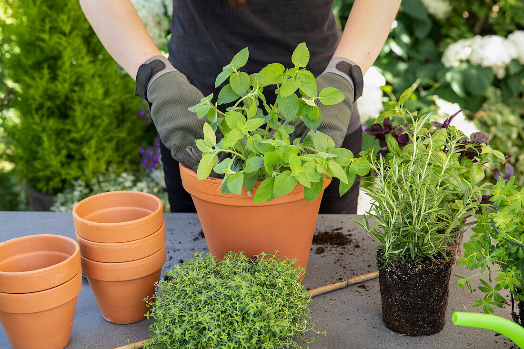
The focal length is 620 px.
Q1. Let's figure out how wide the rosemary plant near (418, 193) is. Report lengths in cm.
A1. approx. 15.4 cm

Q2. Let's figure out how wide the gardening glove near (172, 108) is. Report lengths in cm.
A2. approx. 9.8 cm

Q3. I need to know which is nearer the camera, the rosemary plant near (418, 193) or the gardening glove near (172, 108).
A3. the rosemary plant

Q4. Could you estimate how far the terracotta pot near (253, 220) is from the camera? Report lengths in cm.
A4. approx. 92.7 cm

